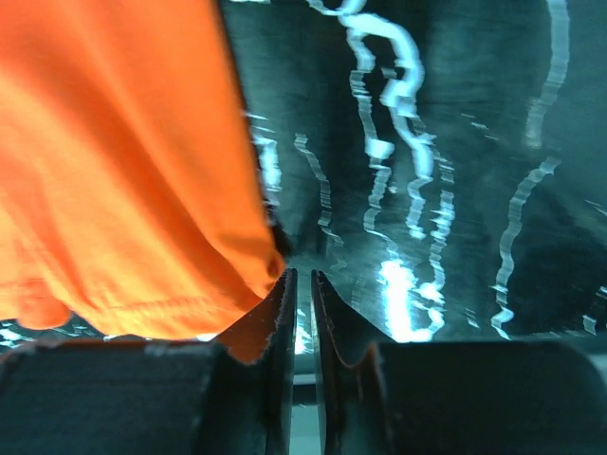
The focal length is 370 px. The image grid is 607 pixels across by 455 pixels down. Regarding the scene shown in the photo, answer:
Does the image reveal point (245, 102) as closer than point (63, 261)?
Yes

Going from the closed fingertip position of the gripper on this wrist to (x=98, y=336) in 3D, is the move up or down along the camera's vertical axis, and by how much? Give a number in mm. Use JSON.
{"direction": "down", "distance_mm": 37}

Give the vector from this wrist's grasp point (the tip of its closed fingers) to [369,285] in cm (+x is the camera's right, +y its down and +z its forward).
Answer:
(2.9, 0.4, 1.3)

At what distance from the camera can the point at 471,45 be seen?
109 millimetres

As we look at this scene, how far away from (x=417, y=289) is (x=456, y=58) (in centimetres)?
9.2

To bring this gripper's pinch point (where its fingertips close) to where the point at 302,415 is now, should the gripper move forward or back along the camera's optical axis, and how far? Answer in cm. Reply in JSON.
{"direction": "forward", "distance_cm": 6.8}

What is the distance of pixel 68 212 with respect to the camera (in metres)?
0.138

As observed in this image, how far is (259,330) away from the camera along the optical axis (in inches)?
3.46

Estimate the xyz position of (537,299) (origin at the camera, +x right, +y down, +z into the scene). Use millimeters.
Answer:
(99, 29, 158)

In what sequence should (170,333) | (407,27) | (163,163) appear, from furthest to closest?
1. (170,333)
2. (163,163)
3. (407,27)

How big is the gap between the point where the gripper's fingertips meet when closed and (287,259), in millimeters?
13

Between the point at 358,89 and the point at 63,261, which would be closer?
the point at 358,89

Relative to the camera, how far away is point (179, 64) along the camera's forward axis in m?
0.116

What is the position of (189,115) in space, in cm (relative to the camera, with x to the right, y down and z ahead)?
(-4.0, -3.9, 12.4)

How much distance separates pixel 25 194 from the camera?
0.135m

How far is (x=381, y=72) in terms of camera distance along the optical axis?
11.5 centimetres

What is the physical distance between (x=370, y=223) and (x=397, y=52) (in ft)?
0.200

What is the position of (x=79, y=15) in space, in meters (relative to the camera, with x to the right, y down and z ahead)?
(-0.068, -0.064, 0.109)

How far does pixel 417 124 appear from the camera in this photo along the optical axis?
12.3 centimetres

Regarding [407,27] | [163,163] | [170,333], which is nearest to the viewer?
[407,27]

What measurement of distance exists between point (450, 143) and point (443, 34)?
34 millimetres

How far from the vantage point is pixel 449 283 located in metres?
0.158

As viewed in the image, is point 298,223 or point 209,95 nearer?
point 209,95

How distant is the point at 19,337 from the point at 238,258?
15.2cm

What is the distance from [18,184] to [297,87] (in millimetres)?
107

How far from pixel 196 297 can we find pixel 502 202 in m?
0.124

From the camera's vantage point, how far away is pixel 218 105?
123 millimetres
